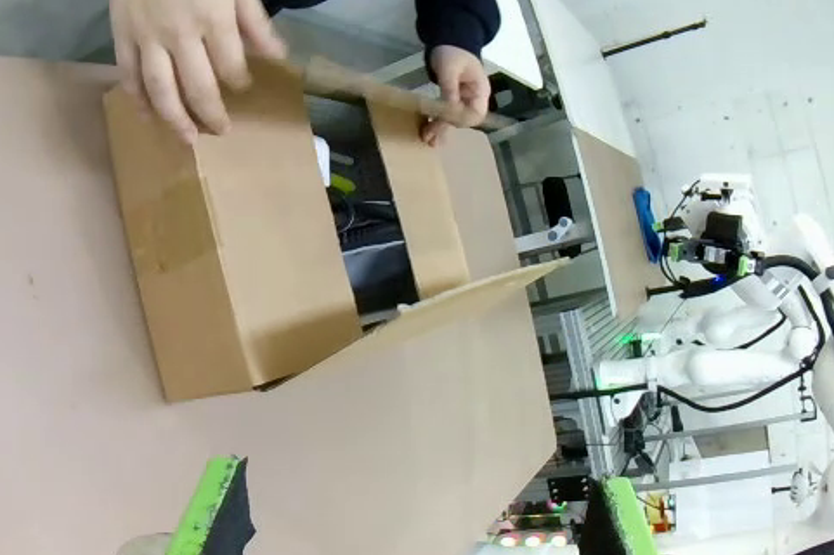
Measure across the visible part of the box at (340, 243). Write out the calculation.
Real span ≈ 23.8 cm
Edges: (301, 66), (363, 344)
Span in the image = √((363 − 301)² + (344 − 66)²) = 285 px
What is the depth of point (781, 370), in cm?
160.7
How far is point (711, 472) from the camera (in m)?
1.798
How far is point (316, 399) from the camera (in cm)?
61.0
